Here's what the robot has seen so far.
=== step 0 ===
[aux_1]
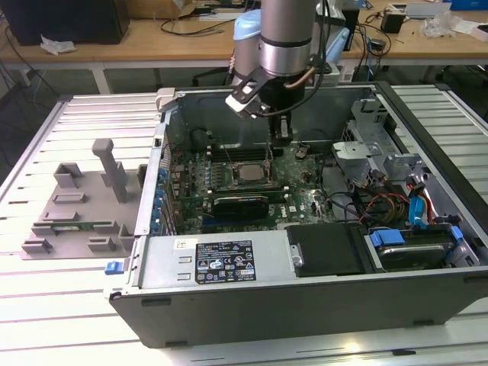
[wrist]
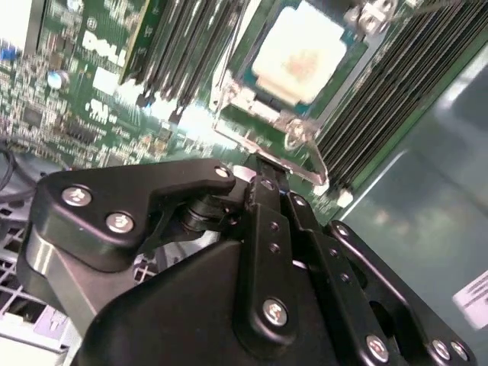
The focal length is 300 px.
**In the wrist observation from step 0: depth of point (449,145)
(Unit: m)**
About 0.170 m from the camera.

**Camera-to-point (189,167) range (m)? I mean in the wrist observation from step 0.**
Around 0.112 m.

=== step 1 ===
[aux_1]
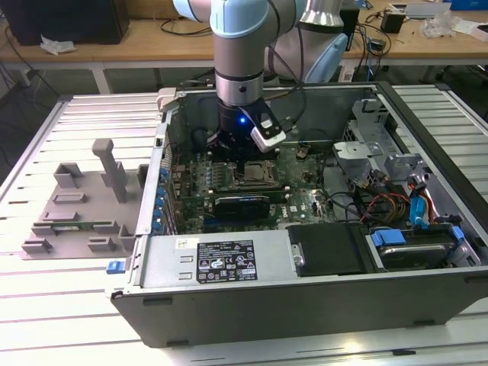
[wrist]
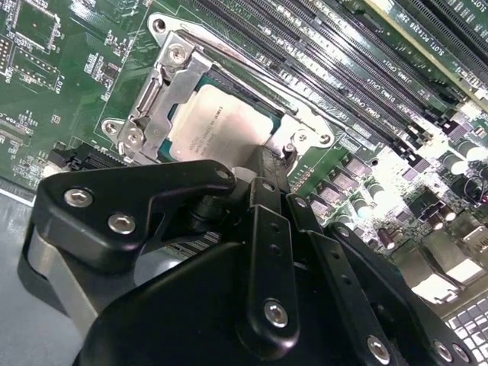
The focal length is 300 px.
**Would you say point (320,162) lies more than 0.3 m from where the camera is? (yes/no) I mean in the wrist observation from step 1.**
No.

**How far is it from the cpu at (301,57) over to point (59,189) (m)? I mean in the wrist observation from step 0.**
It comes to 0.147 m.

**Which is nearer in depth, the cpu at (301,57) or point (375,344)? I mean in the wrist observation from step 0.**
It looks like point (375,344) is nearer.

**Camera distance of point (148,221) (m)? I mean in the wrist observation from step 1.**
It's roughly 0.078 m from the lens.

